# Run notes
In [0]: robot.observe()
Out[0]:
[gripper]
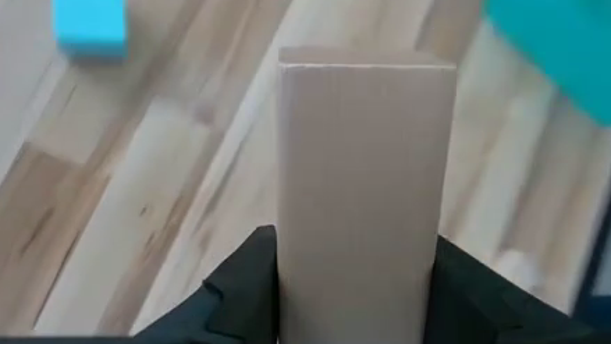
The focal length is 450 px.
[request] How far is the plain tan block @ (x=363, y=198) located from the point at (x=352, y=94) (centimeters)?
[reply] 1.8
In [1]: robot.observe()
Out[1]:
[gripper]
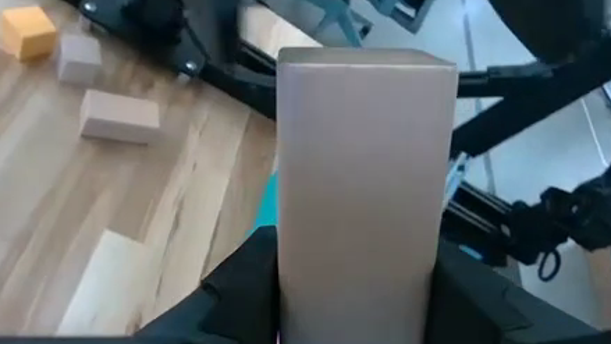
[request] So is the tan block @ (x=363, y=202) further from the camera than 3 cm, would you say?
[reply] yes
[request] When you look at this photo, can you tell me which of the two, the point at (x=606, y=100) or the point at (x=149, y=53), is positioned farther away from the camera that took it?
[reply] point at (x=606, y=100)
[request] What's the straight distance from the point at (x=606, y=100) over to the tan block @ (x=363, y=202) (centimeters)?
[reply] 595.7
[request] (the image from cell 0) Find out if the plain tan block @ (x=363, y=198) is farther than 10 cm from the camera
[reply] no
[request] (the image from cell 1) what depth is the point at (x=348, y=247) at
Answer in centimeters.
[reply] 8.2
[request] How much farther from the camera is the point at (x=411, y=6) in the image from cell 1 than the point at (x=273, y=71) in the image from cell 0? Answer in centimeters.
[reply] 154.8
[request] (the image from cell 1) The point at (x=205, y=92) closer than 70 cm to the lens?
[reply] yes
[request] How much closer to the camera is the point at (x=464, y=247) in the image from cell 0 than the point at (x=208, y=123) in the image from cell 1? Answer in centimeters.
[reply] 15.0
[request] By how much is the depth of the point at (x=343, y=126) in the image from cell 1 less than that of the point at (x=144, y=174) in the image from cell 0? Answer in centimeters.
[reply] 16.8
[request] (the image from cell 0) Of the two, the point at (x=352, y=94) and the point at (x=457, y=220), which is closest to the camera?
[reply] point at (x=352, y=94)
